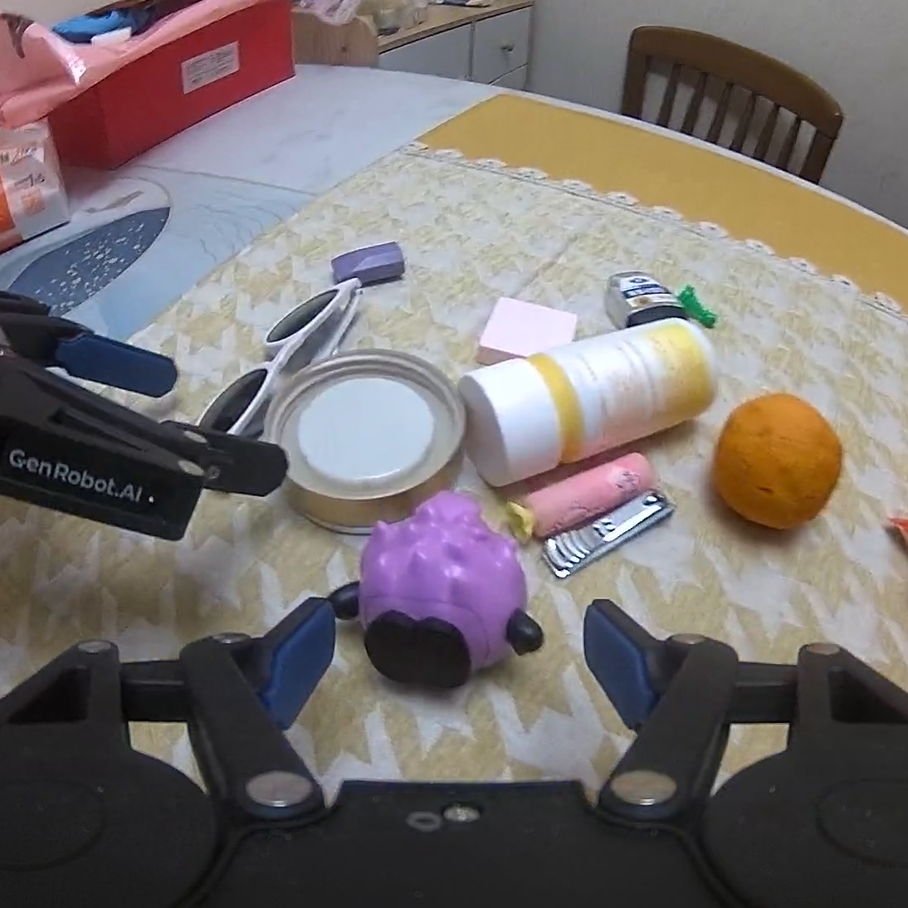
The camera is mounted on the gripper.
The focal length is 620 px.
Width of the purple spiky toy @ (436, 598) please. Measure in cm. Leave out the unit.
4.9
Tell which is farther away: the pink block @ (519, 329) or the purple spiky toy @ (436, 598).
pink block
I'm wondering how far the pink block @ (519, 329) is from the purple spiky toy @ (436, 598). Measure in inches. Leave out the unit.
6.5
